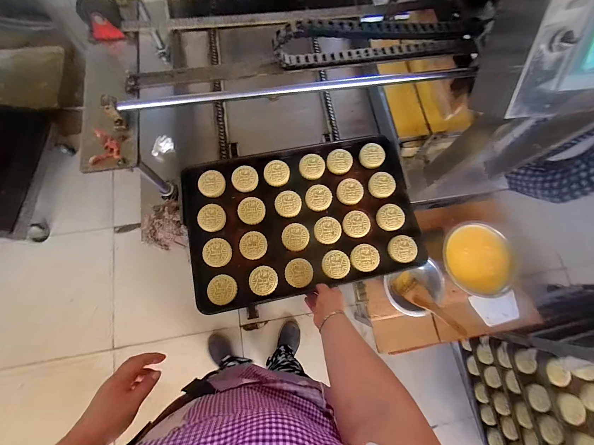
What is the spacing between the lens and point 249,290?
0.630m

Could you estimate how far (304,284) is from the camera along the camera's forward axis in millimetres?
627

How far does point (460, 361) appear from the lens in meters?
1.134

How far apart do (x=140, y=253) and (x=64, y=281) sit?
13.75 inches

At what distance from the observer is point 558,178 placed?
955 mm

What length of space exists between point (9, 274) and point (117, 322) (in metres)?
0.544

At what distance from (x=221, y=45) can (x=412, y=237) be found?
884mm

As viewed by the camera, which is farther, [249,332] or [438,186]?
[249,332]

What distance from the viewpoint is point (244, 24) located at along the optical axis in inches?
24.02

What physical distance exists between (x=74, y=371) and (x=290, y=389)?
1.457 metres

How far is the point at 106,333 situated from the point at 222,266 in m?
1.056

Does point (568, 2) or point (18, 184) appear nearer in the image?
point (568, 2)

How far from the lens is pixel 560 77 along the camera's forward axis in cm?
42.1

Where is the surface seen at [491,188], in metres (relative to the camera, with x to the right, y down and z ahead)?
(0.609, -0.107, 0.791)

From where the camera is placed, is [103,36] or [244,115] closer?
[103,36]

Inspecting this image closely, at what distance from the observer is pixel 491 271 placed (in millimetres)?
798

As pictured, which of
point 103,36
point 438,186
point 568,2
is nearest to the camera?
point 568,2

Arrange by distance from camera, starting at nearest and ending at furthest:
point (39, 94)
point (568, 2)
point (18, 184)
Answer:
point (568, 2) → point (18, 184) → point (39, 94)

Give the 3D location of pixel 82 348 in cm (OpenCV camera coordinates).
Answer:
(-105.5, 62.2, 124.1)

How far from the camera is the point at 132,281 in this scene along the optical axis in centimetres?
132.4

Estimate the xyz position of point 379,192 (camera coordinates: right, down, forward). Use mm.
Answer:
(233, -84, 708)

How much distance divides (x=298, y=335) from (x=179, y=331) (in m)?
0.744

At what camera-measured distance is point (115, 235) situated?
129.4cm
